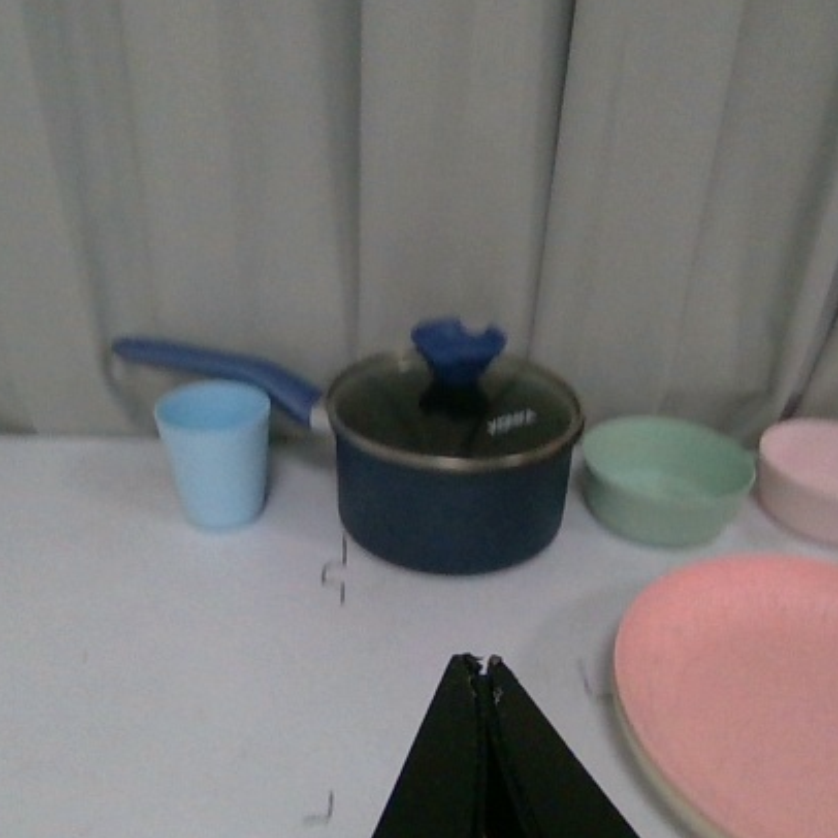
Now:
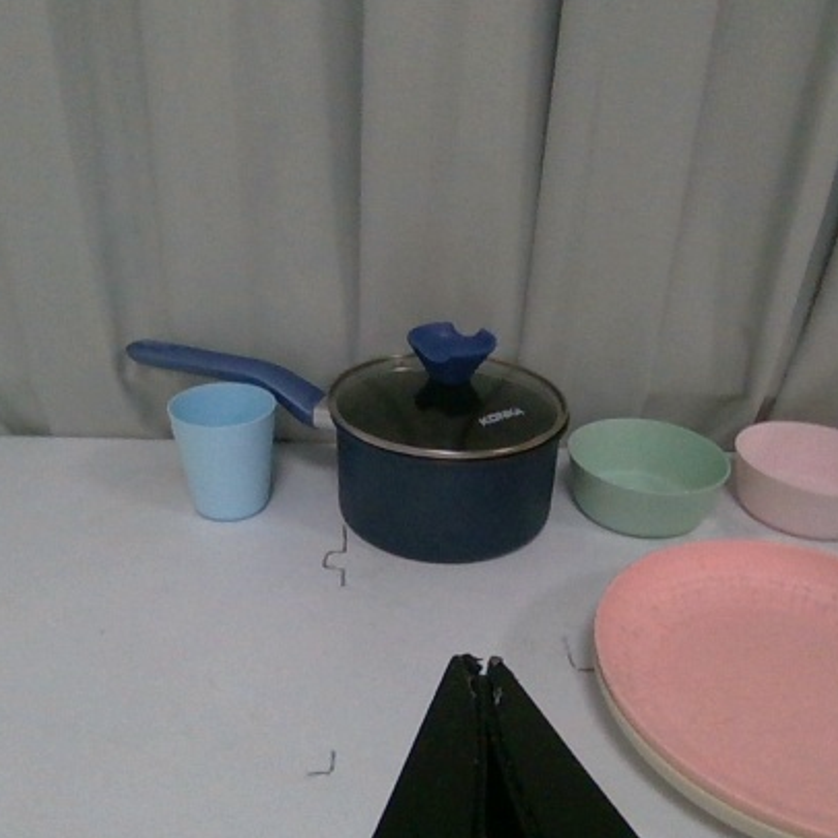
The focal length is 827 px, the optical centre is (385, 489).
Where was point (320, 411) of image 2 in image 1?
[318, 415]
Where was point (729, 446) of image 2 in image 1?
[753, 448]
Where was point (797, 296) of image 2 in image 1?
[828, 287]
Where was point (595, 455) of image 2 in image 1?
[610, 457]
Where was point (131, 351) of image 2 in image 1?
[116, 348]
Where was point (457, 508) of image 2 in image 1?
[464, 520]
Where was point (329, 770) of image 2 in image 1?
[326, 815]
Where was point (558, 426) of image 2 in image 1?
[572, 430]
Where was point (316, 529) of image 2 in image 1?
[315, 539]
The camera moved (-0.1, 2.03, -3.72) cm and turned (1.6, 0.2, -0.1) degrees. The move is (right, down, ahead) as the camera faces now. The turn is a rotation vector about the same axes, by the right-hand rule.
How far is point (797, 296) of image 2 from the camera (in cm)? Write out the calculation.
In image 1: (828, 287)
Lens distortion: small
Without the rotation = (828, 287) rotated by (-1.6, -0.2, 0.1) degrees = (822, 312)
Disparity in x = 822 − 797 = 25 px
Pixels from centre = 822 − 385 = 437 px
Depth = (focal length × move right − pixels from centre × move ahead) ÷ disparity = (827 × (-0.1) − 437 × (-3.72)) ÷ 25 = (-82.7 − (-1625.64)) ÷ 25 = 1542.94 ÷ 25 = 61.7 cm
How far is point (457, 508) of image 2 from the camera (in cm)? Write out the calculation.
In image 1: (464, 520)
Lens distortion: small
Without the rotation = (464, 520) rotated by (-1.6, -0.2, 0.1) degrees = (461, 543)
Disparity in y = 543 − 508 = 35 px
Pixels from centre = 543 − 489 = 54 px
Depth = (focal length × move down − pixels from centre × move ahead) ÷ disparity = (827 × 2.03 − 54 × (-3.72)) ÷ 35 = (1678.81 − (-200.88)) ÷ 35 = 1879.69 ÷ 35 = 53.7 cm
